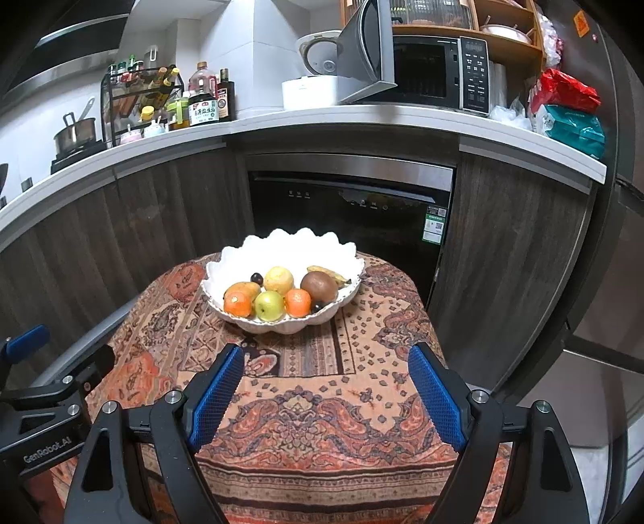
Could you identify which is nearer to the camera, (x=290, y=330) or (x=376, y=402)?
(x=376, y=402)

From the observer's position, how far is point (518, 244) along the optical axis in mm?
408

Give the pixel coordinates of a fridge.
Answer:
(620, 242)

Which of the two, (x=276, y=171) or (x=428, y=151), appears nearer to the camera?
(x=428, y=151)

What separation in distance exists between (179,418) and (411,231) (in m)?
0.557

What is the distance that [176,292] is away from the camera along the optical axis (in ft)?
1.538

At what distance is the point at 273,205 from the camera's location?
71.7cm

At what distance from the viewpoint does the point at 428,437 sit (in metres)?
0.224

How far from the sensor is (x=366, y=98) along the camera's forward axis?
616 mm

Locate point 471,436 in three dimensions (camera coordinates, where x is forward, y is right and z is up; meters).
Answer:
(0.054, 0.044, -0.048)

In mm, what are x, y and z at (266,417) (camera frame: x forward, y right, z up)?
(259, -71, -167)

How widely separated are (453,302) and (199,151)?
80.2 cm

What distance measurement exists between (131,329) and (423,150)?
0.682m

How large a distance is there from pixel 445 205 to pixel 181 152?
67.0 centimetres

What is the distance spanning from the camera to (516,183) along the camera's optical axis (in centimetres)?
35.4

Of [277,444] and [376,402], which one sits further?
[376,402]

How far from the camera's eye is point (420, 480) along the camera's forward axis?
18.1 centimetres

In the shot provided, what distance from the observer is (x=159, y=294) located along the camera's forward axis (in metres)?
0.462
